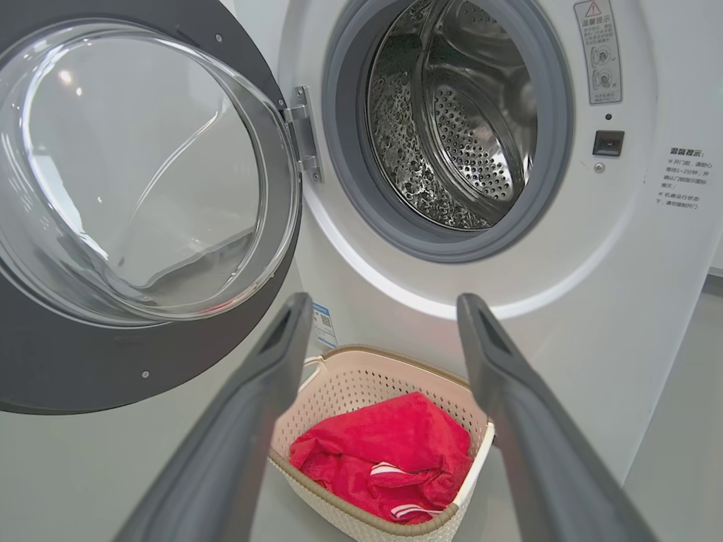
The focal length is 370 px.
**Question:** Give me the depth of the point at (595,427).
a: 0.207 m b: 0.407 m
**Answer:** b

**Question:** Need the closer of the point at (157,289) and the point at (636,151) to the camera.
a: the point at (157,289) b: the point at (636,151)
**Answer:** b

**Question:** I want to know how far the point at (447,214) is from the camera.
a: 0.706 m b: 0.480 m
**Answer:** b

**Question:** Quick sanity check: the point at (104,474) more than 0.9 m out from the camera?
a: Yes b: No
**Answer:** b

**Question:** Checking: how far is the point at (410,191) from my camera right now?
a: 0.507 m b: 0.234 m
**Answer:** a

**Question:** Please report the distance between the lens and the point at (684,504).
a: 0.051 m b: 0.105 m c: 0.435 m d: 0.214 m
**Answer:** c

